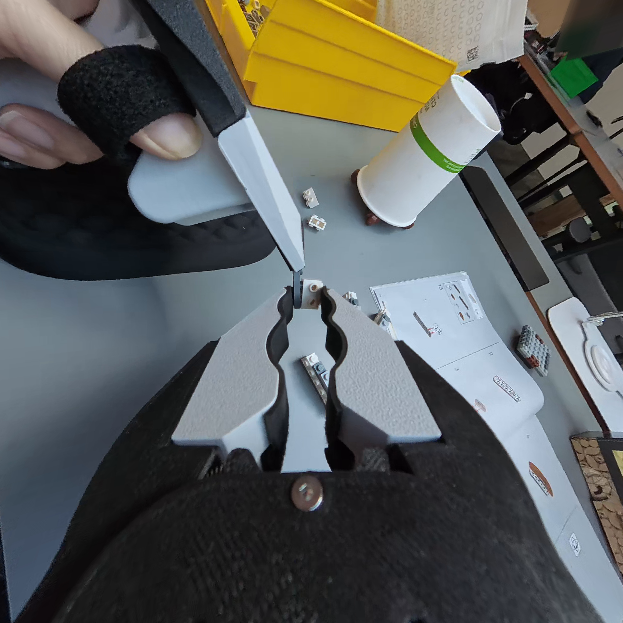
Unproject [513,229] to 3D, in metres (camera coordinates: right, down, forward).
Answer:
(0.373, -0.151, 0.483)

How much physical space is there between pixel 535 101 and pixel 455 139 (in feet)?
5.58

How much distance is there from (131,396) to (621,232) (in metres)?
1.39

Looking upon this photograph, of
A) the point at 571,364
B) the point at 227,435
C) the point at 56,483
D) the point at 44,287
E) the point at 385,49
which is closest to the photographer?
the point at 227,435

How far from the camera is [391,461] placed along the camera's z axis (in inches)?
2.49

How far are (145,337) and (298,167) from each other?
9.01 inches

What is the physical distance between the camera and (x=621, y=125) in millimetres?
2893

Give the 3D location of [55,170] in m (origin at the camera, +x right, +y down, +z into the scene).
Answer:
(-0.156, -0.086, 0.160)

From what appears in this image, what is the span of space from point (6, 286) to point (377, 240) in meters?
0.30

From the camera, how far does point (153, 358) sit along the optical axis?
16.4 cm

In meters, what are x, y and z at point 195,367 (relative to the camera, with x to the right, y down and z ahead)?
(-0.037, 0.018, 0.084)

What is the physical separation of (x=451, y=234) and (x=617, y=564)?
16.45 inches

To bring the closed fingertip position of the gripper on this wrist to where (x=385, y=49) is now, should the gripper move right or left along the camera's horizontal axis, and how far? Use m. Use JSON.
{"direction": "right", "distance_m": 0.078}

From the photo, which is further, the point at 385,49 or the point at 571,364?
the point at 571,364

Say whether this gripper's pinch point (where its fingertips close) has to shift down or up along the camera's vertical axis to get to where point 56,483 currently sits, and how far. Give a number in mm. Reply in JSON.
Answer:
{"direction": "down", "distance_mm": 97}

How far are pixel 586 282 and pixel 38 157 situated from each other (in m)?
1.47

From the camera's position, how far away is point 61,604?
1.60 inches

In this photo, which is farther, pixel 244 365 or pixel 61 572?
pixel 244 365

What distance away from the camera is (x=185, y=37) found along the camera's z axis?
77mm

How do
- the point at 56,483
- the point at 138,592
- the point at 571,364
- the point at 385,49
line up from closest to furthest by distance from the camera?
1. the point at 138,592
2. the point at 56,483
3. the point at 385,49
4. the point at 571,364

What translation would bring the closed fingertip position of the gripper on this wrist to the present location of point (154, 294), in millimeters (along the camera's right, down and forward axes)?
(-104, 2, 24)

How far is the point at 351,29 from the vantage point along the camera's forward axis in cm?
24.0

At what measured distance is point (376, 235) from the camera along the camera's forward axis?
0.30 meters

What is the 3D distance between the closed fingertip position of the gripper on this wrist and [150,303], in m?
0.11

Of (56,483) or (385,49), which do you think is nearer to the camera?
(56,483)

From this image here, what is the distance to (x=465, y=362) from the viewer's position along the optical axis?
29.0cm

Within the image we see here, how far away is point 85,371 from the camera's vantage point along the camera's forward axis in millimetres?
147
